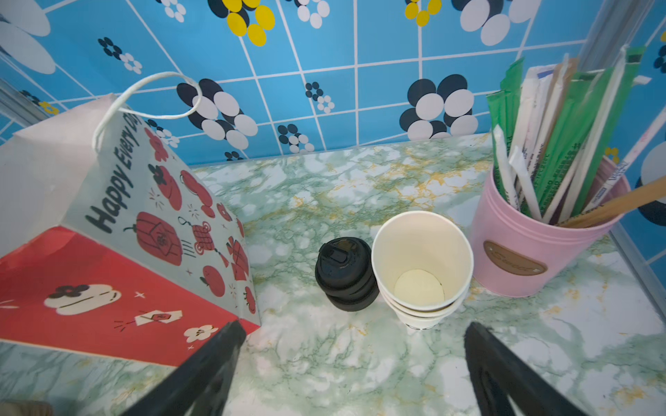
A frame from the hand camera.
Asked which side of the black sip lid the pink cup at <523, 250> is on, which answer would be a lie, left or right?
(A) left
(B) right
(A) left
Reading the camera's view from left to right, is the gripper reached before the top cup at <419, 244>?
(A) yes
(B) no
(A) yes
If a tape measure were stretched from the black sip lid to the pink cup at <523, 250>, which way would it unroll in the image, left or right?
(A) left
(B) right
(B) right
